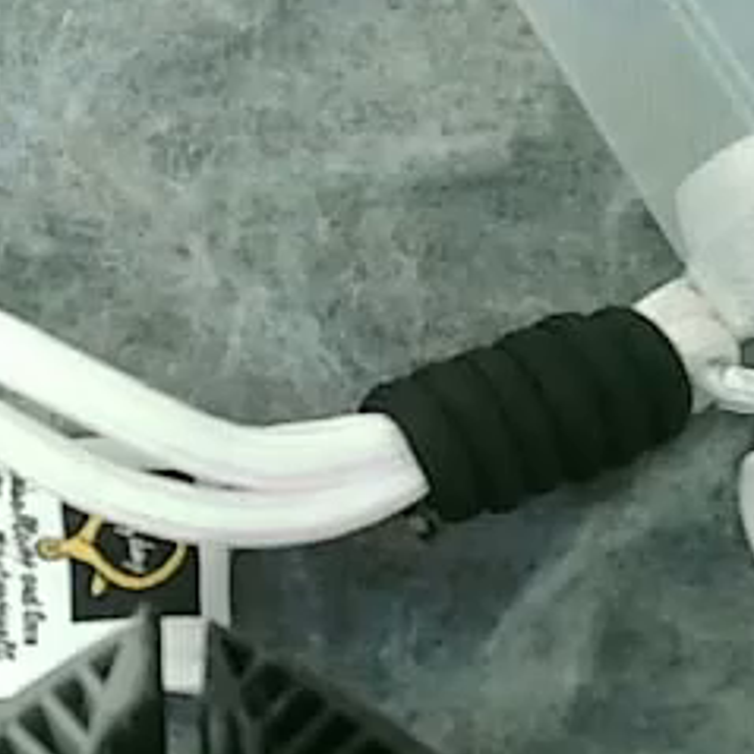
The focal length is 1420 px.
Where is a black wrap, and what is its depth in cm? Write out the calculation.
Pixel: (541, 408)
Edges: (418, 458), (679, 356)
Apparent size = sqrt((679 - 418)**2 + (458 - 356)**2) = 280 px
Real size ~ 3.2 cm
Distance = focal length * real size / apparent size = 1420 * 3.2 / 280 = 16.2 cm
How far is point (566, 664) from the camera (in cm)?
16.3
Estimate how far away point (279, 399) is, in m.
0.175
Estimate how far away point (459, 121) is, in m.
0.183
